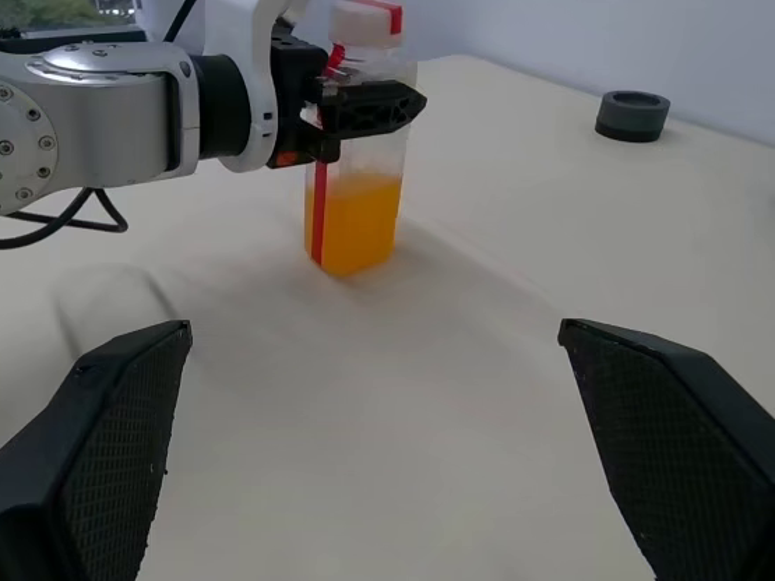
If a report wrongly lists one of the white cap seen at x=363, y=23 or the translucent orange-yellow drink as the larger, which one does it list?

the white cap

In image coordinates where y increases downward, which object has the smaller y value: the white cap seen at x=363, y=23 or the translucent orange-yellow drink?

the white cap

